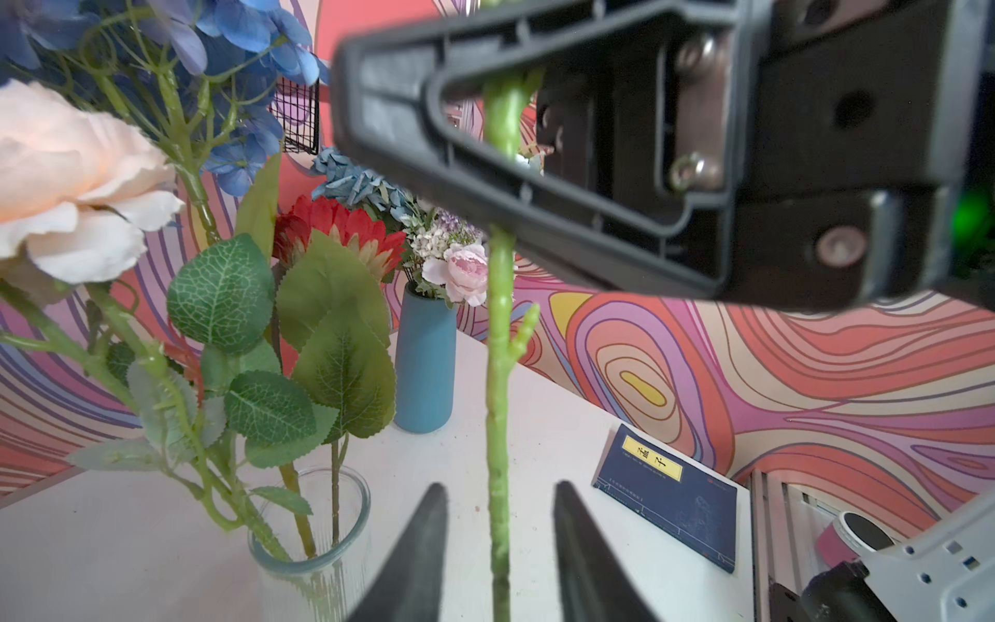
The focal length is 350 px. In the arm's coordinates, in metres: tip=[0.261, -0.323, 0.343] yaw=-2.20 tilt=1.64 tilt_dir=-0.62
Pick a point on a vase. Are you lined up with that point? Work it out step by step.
Vase: at (426, 333)
Spot straight below the gripper: (498, 506)
Error right in the picture ~ -0.071 m
Error up in the picture ~ 0.354 m
Picture right, in the arm's axes = (cos(yaw), sin(yaw)) = (cos(-2.20), sin(-2.20)) = (-0.589, -0.808)
Picture up, in the arm's axes = (-sin(yaw), cos(yaw)) = (0.808, -0.589)
Move = error right * picture right + error up * picture up = -0.071 * (-0.589, -0.808) + 0.354 * (0.808, -0.589) = (0.328, -0.151) m
Goal = tip + move = (0.261, -0.323) + (0.328, -0.151) = (0.589, -0.474) m
Distance to move = sqrt(0.328**2 + (-0.151)**2) = 0.361 m
Lined up (within 0.02 m)? 0.361 >= 0.02, so no
